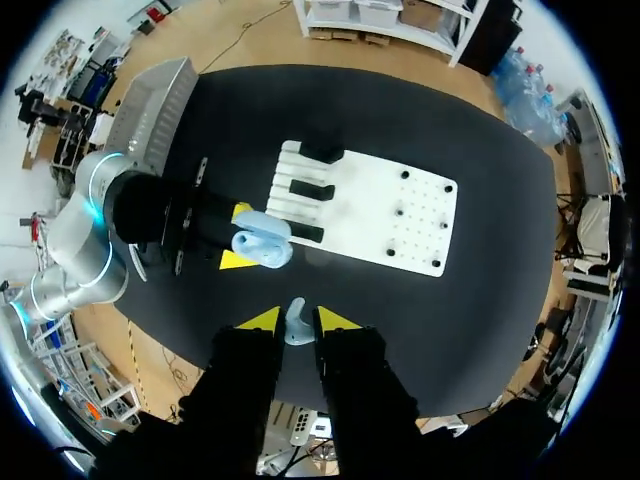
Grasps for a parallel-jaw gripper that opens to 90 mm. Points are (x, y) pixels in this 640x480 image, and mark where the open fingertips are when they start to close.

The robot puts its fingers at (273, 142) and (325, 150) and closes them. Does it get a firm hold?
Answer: No

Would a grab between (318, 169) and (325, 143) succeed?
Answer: Yes

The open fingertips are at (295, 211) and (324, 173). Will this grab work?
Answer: No

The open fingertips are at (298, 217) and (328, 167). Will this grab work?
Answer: No

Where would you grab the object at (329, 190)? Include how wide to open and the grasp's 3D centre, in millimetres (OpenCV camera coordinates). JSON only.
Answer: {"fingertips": [[289, 176], [339, 208]], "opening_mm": 88, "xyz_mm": [10, -61, 305]}

